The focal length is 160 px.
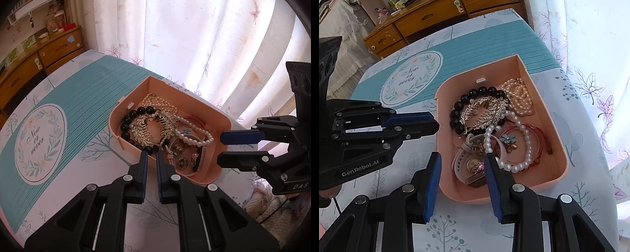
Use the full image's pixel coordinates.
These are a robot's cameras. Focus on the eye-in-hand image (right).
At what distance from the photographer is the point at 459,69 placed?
32.3 cm

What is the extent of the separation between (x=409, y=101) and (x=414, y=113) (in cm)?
17.5

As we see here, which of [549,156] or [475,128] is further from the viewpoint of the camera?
[475,128]

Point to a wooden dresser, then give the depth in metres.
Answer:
[444,11], 0.802 metres

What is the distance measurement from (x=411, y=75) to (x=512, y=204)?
1.319ft

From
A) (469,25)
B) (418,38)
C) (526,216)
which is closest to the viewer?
(526,216)

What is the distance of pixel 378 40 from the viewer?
37.19 inches

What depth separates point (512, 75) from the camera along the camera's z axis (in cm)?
24.4

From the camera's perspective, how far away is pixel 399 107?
328mm

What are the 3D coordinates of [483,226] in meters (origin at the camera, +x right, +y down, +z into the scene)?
(0.013, 0.115, 0.159)

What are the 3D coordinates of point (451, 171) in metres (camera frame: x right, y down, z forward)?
(-0.027, 0.057, 0.191)

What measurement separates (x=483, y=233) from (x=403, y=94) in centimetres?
33.1

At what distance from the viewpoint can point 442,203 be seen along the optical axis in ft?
0.620

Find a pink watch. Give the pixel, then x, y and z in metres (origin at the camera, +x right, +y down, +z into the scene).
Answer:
[464,170], at (-0.012, 0.058, 0.200)

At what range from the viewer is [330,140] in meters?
0.092

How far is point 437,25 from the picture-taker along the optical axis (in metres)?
0.894

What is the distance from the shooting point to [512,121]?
0.210 meters

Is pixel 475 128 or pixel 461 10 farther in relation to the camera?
pixel 461 10

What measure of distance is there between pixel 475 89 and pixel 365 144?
0.185 m
